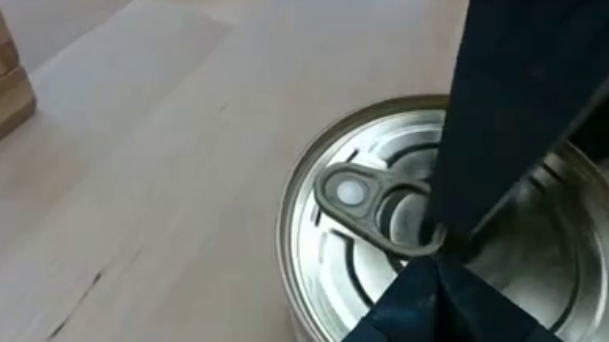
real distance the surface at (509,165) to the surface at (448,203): 17 millimetres
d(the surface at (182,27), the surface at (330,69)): 52 millimetres
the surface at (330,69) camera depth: 174 millimetres
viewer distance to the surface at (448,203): 113 millimetres
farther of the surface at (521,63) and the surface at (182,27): The surface at (182,27)
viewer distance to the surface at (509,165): 104 millimetres
